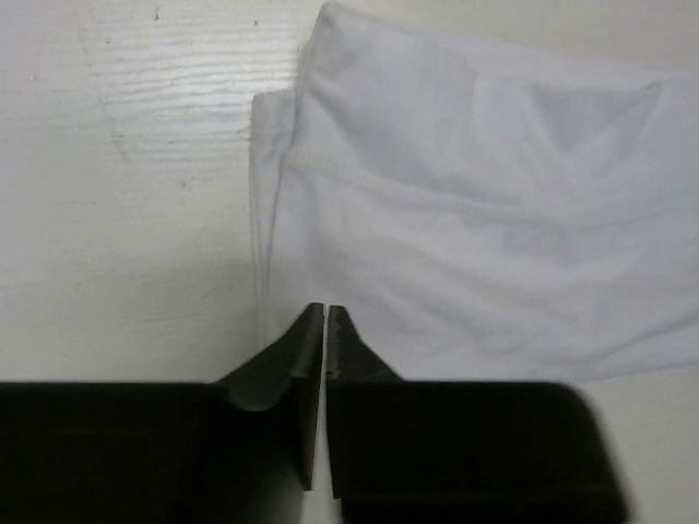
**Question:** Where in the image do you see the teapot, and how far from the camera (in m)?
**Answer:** no teapot in this image

**Question:** What's the camera's distance to the point at <83, 261> (m)? A rough figure will do.
**Answer:** 0.19

**Question:** Find the clothing. Give the pixel, then the depth in m.
**Answer:** <470, 218>, 0.23 m

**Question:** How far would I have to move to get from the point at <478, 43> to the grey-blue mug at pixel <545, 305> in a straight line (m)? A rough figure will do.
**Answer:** not found

